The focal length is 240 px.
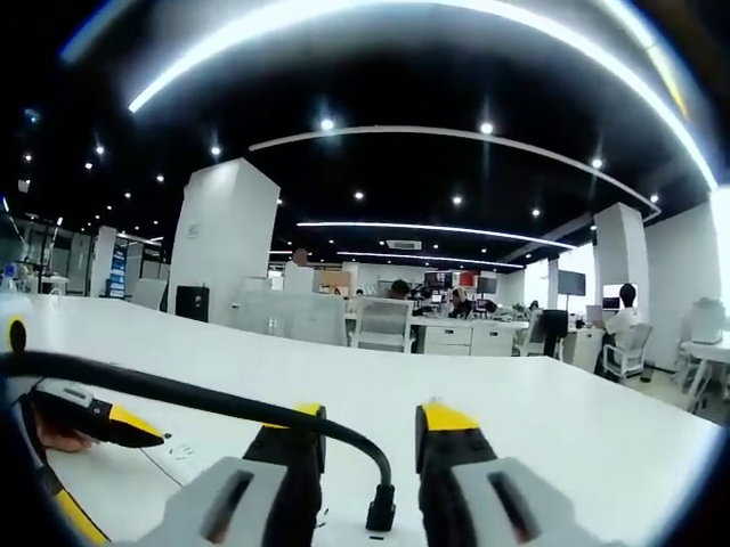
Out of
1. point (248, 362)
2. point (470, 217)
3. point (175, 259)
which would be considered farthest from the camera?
point (470, 217)

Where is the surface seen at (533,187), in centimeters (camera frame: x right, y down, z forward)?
(253.3, -156.1, 284.0)

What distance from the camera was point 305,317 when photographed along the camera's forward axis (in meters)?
0.941

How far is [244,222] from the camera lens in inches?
101.58

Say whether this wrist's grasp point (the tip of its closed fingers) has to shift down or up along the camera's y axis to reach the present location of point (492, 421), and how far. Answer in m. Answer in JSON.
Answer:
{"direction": "down", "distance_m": 0.121}

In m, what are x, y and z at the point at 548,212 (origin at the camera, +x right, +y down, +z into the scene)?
(3.290, -1.398, 3.365)

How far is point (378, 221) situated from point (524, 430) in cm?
471.0

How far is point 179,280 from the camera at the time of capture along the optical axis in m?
2.280

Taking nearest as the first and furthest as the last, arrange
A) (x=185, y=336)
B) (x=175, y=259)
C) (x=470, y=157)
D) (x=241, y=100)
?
(x=185, y=336) < (x=241, y=100) < (x=175, y=259) < (x=470, y=157)

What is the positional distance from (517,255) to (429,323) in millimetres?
3725

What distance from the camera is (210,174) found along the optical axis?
230.8cm

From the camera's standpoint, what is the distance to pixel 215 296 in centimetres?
222.6

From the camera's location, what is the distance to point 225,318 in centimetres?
237.5

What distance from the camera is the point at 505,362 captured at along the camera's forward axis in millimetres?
575

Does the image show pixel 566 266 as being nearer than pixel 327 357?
No

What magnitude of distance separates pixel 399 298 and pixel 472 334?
125.7 cm

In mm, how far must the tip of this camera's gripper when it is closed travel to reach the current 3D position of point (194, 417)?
235

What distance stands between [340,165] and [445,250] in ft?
8.685

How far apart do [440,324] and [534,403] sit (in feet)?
5.588

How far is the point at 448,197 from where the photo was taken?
371.6 centimetres

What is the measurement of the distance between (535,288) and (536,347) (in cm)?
370.5

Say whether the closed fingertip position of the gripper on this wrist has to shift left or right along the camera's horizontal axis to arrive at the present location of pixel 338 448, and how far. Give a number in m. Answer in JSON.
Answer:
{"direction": "left", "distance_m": 0.042}

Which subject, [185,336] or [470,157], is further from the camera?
[470,157]

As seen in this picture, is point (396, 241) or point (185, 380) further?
point (396, 241)

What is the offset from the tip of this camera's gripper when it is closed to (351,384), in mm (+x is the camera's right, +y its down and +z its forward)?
(-41, 113, 270)

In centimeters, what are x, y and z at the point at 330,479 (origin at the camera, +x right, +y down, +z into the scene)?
(-3.2, 15.7, 15.0)

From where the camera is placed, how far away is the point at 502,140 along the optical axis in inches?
72.10
